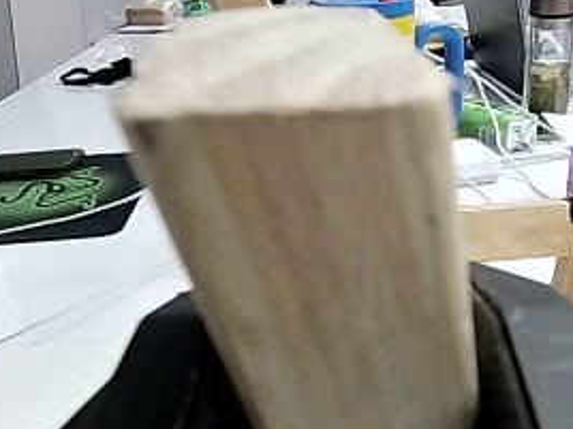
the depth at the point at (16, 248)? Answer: 63.9 centimetres
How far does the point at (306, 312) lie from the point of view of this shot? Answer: 6.2 centimetres
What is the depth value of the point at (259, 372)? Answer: 6.5 centimetres
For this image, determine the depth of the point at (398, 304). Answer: 6.1 centimetres
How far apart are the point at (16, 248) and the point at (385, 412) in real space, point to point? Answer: 62.9 centimetres
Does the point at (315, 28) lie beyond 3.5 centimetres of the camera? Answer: Yes
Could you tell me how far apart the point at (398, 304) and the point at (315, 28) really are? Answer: 2.8 centimetres
